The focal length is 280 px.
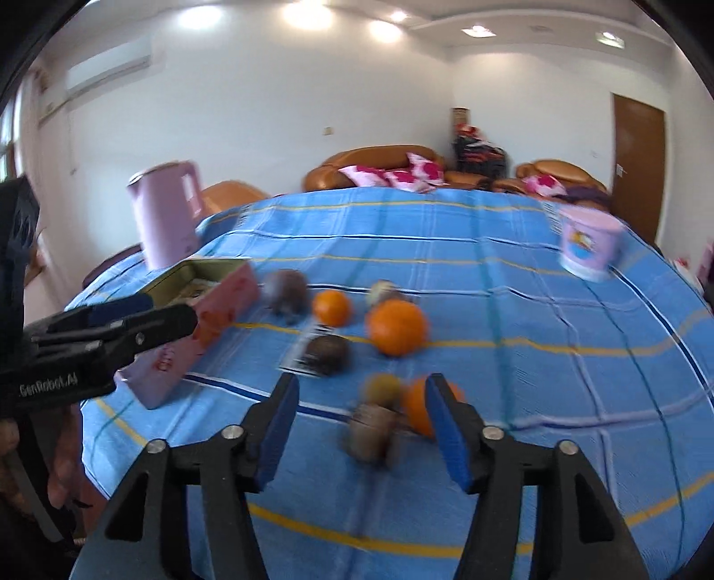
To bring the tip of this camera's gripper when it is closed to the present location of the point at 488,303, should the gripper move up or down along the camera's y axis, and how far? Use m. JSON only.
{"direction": "up", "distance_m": 0.040}

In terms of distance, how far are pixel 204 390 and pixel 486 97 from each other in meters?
4.77

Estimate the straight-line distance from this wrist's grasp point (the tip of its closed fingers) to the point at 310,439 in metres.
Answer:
0.06

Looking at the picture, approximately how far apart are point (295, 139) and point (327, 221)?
2.40 meters

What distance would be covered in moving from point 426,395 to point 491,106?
15.295ft

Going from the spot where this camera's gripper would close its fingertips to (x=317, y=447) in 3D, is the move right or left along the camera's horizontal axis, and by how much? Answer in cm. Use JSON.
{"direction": "left", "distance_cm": 2.7}

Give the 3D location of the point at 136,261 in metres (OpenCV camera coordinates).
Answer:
(-0.528, -0.108, 0.482)

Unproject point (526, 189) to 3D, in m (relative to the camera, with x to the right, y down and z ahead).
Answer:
(1.949, -1.374, 2.560)

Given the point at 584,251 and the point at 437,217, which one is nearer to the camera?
the point at 584,251

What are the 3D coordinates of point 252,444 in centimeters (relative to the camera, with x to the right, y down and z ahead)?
(-3.3, 4.1, 7.1)

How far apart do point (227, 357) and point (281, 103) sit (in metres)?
2.74

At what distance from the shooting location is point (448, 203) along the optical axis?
0.43 m

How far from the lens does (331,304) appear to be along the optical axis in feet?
0.80

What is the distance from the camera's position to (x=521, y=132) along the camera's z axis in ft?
9.38

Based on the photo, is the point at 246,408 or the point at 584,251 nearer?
the point at 246,408

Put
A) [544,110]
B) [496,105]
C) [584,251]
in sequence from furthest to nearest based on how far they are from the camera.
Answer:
[496,105] → [544,110] → [584,251]

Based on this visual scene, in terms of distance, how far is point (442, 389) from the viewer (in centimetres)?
10.2

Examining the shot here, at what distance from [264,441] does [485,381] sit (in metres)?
0.16

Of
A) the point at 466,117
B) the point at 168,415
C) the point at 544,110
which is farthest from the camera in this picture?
the point at 466,117

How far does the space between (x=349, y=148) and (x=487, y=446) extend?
3172 millimetres

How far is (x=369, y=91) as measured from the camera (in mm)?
2481

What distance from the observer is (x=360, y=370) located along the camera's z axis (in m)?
0.20

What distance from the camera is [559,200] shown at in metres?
2.28

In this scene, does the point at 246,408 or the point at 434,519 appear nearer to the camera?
the point at 434,519

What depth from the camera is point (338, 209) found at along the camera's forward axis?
0.48 metres

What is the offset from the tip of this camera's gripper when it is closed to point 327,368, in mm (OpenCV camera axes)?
(-24, 8, 65)

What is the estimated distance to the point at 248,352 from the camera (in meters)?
0.23
